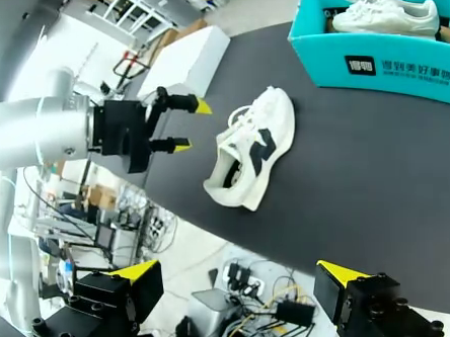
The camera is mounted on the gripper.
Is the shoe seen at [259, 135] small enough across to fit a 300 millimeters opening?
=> Yep.
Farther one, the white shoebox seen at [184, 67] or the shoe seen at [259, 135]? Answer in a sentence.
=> In terms of distance to the camera, between the white shoebox seen at [184, 67] and the shoe seen at [259, 135] the larger belongs to the white shoebox.
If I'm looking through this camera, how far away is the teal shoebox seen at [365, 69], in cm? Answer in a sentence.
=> Looking through the camera, the teal shoebox seen at [365, 69] is about 31.2 centimeters away.
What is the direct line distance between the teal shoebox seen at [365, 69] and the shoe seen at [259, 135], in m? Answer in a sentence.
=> Going straight from the teal shoebox seen at [365, 69] to the shoe seen at [259, 135] covers 0.257 meters.
